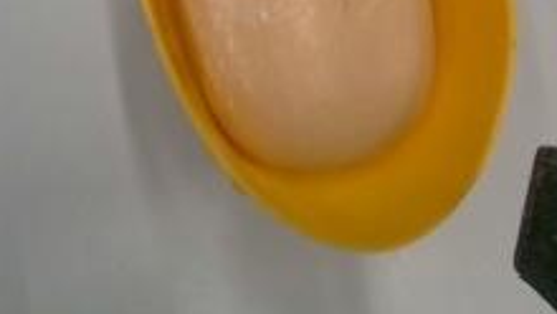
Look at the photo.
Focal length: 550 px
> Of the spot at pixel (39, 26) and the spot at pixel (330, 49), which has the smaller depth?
the spot at pixel (330, 49)
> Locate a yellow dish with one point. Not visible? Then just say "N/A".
(477, 31)
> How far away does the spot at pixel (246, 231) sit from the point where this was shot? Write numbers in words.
sixteen centimetres
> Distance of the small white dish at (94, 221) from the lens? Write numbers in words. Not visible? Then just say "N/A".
N/A
